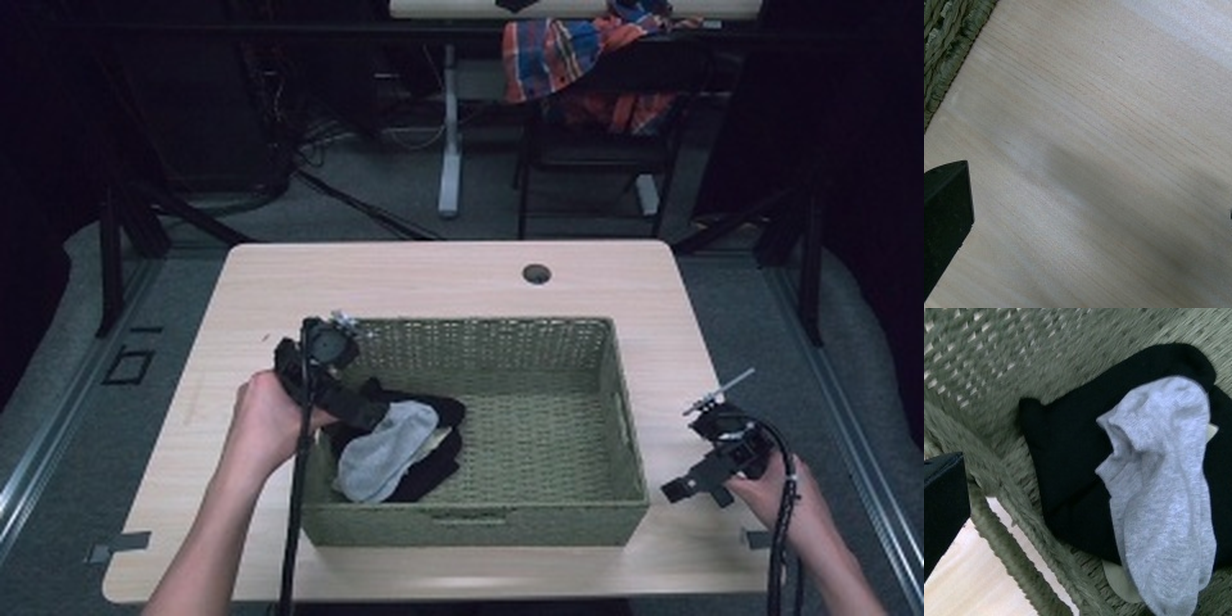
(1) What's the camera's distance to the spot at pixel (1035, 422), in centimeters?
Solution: approximately 21.4 cm
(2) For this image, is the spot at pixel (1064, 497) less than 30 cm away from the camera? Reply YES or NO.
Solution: YES
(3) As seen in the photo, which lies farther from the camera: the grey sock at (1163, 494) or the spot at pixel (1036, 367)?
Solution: the spot at pixel (1036, 367)
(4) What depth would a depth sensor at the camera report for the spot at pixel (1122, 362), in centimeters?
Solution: approximately 23.2 cm
